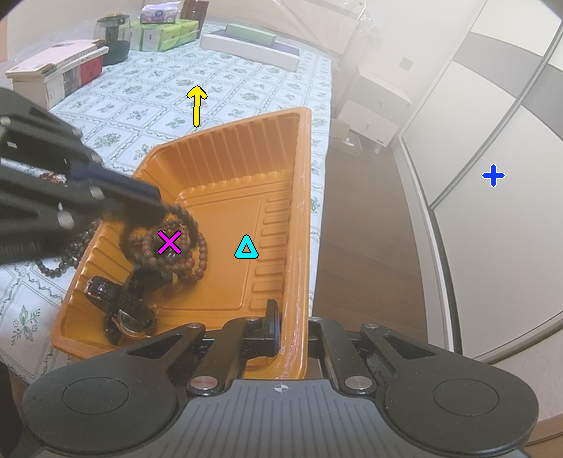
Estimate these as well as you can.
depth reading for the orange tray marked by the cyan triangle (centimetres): 23.8
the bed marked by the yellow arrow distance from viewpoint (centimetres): 52.7
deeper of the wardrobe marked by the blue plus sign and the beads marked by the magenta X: wardrobe
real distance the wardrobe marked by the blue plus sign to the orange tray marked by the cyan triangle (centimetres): 120.7
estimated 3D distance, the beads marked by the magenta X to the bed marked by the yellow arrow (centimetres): 49.1
